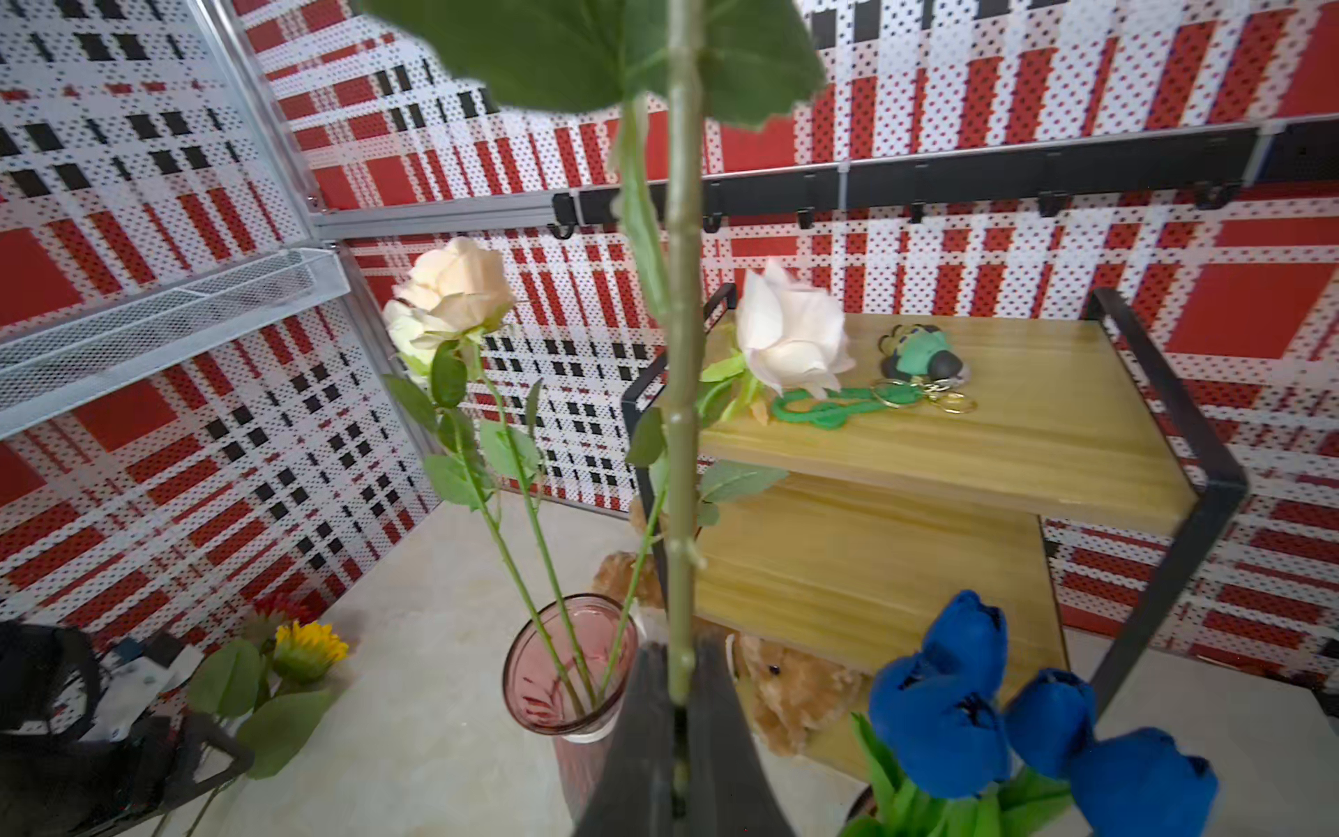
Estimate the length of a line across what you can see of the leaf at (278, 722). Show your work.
Real size ≈ 6.1 cm
Endpoints: (262, 706), (301, 746)
Apparent size = √((301 − 262)² + (746 − 706)²) = 56 px
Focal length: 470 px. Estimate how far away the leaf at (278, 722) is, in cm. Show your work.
Depth = focal length × real size ÷ apparent size = 470 × 6.1 ÷ 56 = 51.2 cm
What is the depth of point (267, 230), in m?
0.629
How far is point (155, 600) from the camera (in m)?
0.571
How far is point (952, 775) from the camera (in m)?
0.161
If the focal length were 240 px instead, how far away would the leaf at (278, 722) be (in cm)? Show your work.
Depth = focal length × real size ÷ apparent size = 240 × 6.1 ÷ 56 = 26.1 cm
